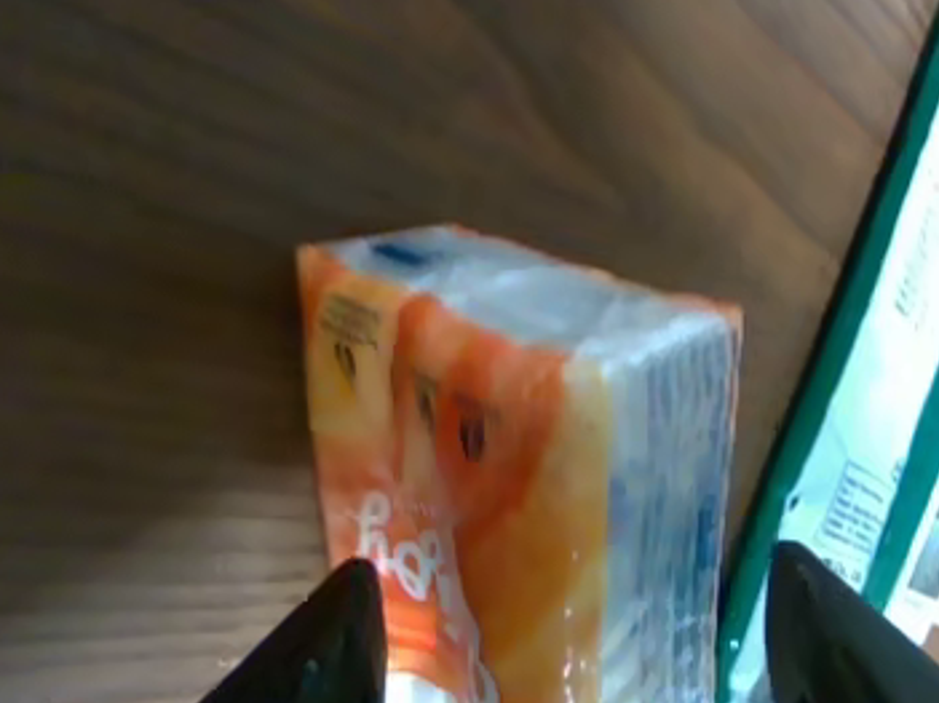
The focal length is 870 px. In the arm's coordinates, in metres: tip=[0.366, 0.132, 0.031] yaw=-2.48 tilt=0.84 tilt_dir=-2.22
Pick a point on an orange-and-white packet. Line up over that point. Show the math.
Orange-and-white packet: pixel (512, 501)
Spot straight below the gripper: (554, 627)
Offset right in the picture ≈ -0.009 m
Offset up in the picture ≈ 0.019 m
Picture right, in the arm's axes = (cos(yaw), sin(yaw)) = (cos(-2.48), sin(-2.48)) = (-0.789, -0.614)
Picture up, in the arm's axes = (-sin(yaw), cos(yaw)) = (0.614, -0.789)
Move = offset right × picture right + offset up × picture up = -0.009 × (-0.789, -0.614) + 0.019 × (0.614, -0.789) = (0.019, -0.009) m
Target = tip + move = (0.366, 0.132) + (0.019, -0.009) = (0.385, 0.123) m
Length of the move = √(0.019² + (-0.009)²) = 0.021 m
Lined up before the move (within 0.02 m)? 0.021 ≥ 0.02, so no
